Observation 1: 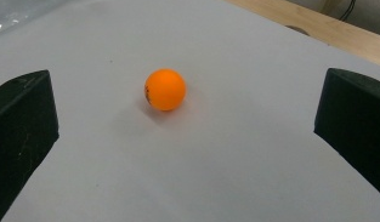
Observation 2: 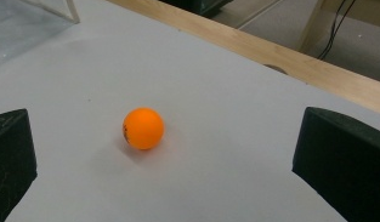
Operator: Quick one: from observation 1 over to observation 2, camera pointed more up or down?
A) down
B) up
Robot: B)
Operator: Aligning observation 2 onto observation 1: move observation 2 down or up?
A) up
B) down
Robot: A)
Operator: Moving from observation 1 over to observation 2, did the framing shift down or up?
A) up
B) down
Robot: A)
